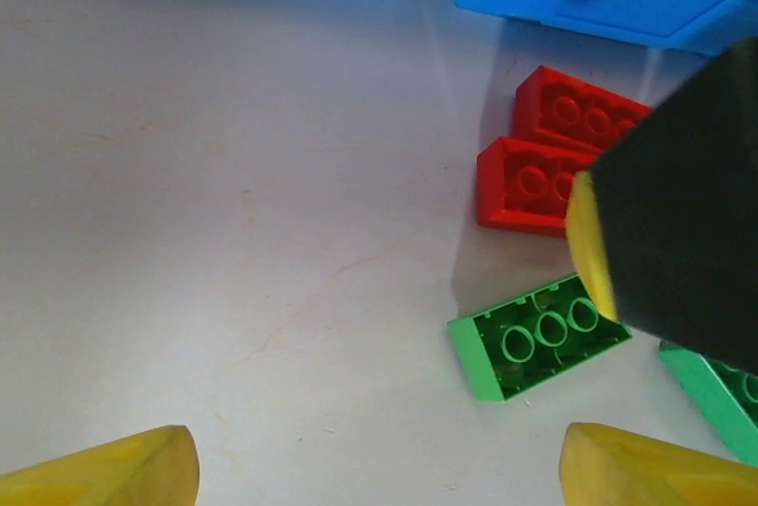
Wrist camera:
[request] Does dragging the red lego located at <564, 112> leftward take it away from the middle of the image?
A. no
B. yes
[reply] A. no
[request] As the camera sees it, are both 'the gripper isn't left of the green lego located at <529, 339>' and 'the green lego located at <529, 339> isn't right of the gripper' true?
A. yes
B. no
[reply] B. no
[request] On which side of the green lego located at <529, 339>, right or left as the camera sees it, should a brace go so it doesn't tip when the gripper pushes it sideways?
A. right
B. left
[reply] A. right
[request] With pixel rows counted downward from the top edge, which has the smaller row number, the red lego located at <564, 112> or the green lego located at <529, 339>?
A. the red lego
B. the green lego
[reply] A. the red lego
